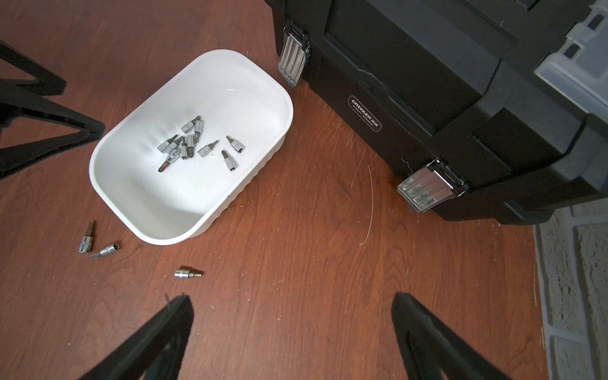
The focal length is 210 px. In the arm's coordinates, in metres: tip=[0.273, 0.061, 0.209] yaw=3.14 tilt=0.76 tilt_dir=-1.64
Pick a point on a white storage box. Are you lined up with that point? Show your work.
White storage box: at (167, 205)
Going straight down, the gripper lands at: (286, 274)
Gap right in the image ≈ -0.168 m
Gap up in the image ≈ 0.085 m
Image right, in the arm's axes = (cos(yaw), sin(yaw)) = (cos(3.14), sin(3.14)) = (-1.000, 0.002)
Image up, in the arm's axes = (-sin(yaw), cos(yaw)) = (-0.002, -1.000)
Move = gap right * image right + gap up * image up = -0.168 * (-1.000, 0.002) + 0.085 * (-0.002, -1.000) = (0.168, -0.085) m
Target = tip + move = (0.273, 0.061) + (0.168, -0.085) = (0.441, -0.024) m
Distance to move = sqrt(0.168^2 + (-0.085)^2) = 0.188 m
Lined up (within 0.02 m)? 0.188 >= 0.02, so no
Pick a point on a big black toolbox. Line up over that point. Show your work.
Big black toolbox: at (421, 70)
Going straight down, the gripper lands at: (286, 274)
Gap right in the image ≈ 0.119 m
Gap up in the image ≈ 0.175 m
Image right, in the arm's axes = (cos(yaw), sin(yaw)) = (cos(3.14), sin(3.14)) = (-1.000, 0.002)
Image up, in the arm's axes = (-sin(yaw), cos(yaw)) = (-0.002, -1.000)
Move = gap right * image right + gap up * image up = 0.119 * (-1.000, 0.002) + 0.175 * (-0.002, -1.000) = (-0.119, -0.175) m
Target = tip + move = (0.273, 0.061) + (-0.119, -0.175) = (0.154, -0.114) m
Distance to move = sqrt((-0.119)^2 + (-0.175)^2) = 0.212 m
Lined up already (within 0.02 m)? 0.212 >= 0.02, so no
